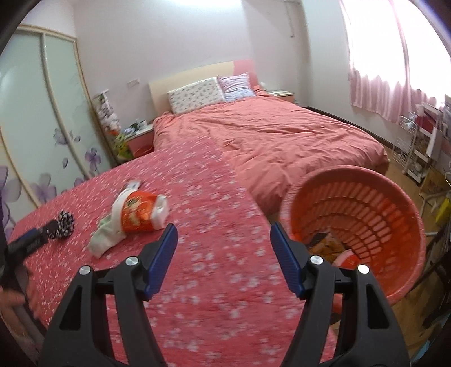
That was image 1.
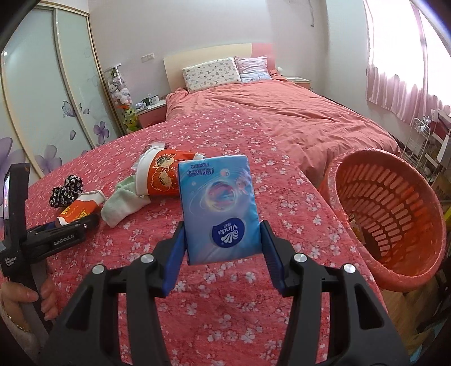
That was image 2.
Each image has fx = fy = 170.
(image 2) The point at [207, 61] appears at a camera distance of 1.797 m.
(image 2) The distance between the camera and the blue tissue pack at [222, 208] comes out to 0.109 m.
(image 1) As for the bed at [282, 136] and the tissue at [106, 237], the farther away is the bed.
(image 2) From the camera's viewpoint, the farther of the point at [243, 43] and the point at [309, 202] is the point at [243, 43].
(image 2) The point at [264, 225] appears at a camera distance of 0.107 m.
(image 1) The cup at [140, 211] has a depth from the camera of 0.231 m.
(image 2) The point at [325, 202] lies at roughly 0.180 m from the camera.
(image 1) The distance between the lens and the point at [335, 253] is 0.340 m.
